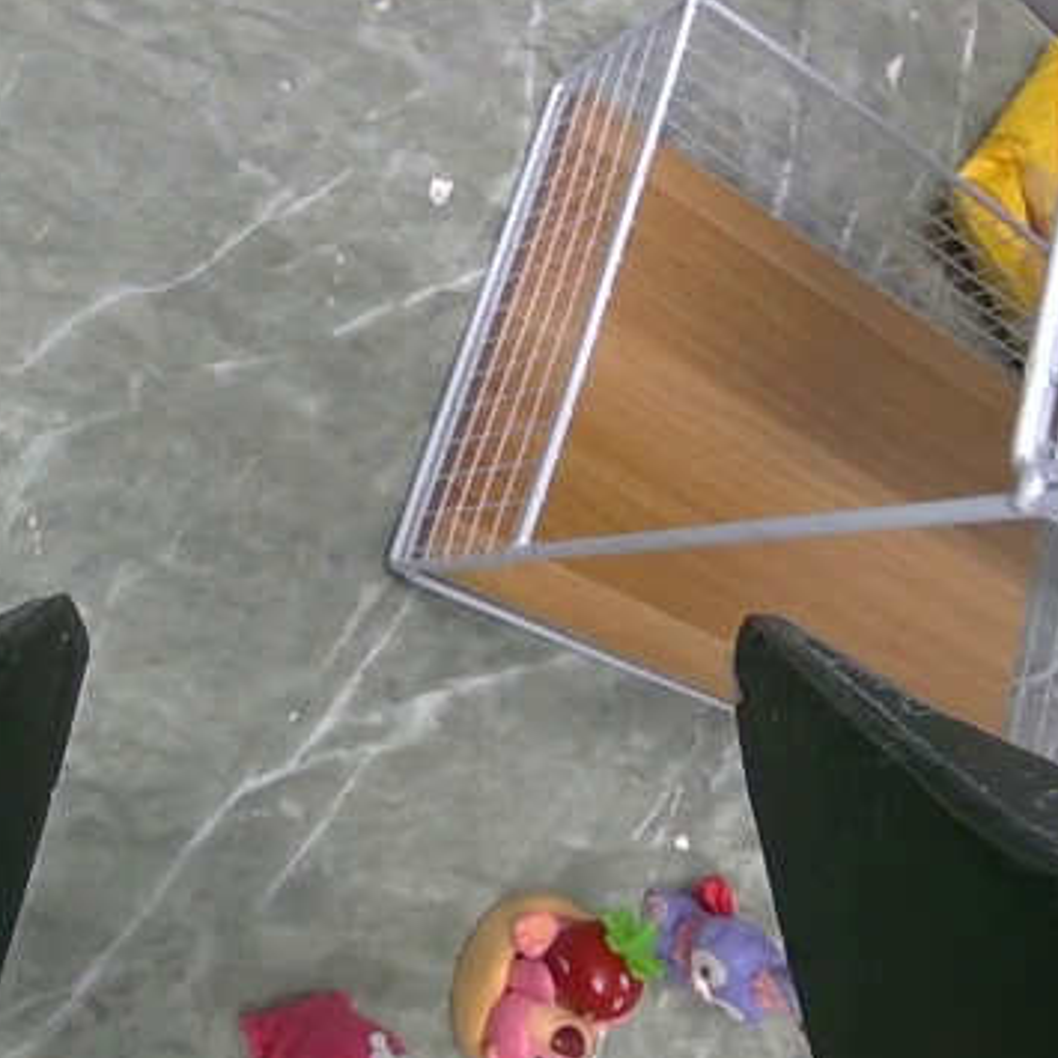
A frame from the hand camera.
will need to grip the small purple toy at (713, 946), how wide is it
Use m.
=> 0.031 metres.
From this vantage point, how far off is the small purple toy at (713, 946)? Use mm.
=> 395 millimetres.
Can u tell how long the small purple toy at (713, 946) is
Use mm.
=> 53 millimetres.
